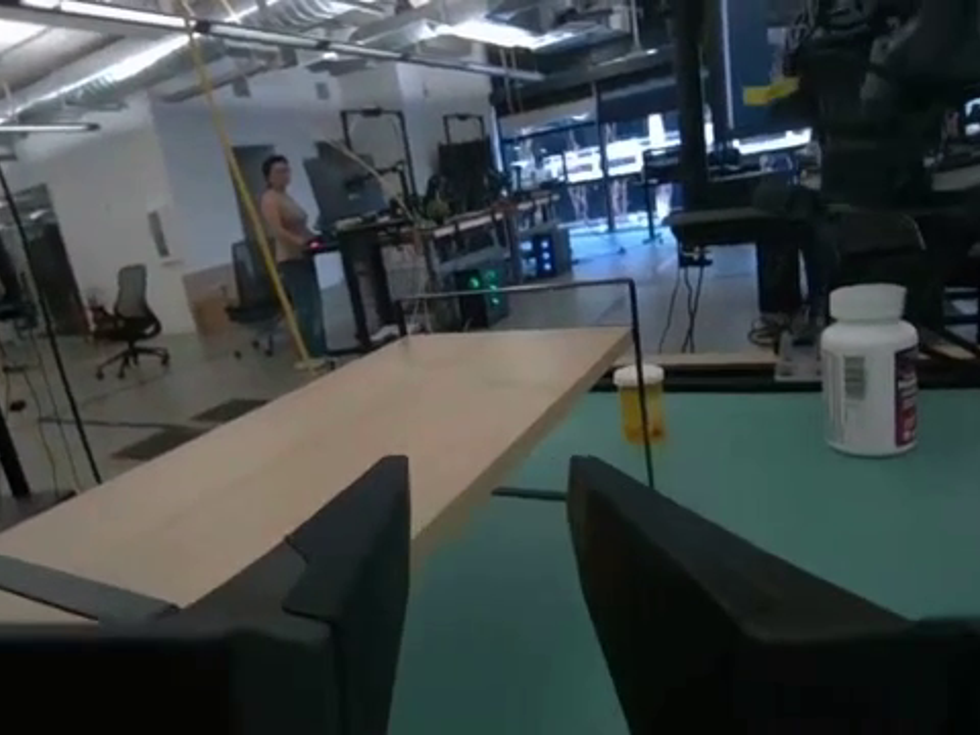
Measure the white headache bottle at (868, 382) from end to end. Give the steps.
Physical size ≈ 13.7 cm
Opposite edges: (868, 284), (868, 456)
Apparent size = 456 - 284 = 172 px
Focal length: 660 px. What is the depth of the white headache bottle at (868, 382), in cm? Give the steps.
Distance = focal length * physical size / apparent size = 660 * 13.7 / 172 = 52.6 cm
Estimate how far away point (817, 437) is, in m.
0.575
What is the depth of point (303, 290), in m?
4.099
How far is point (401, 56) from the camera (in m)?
4.846
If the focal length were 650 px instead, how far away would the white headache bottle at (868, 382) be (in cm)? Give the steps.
Distance = focal length * physical size / apparent size = 650 * 13.7 / 172 = 51.8 cm
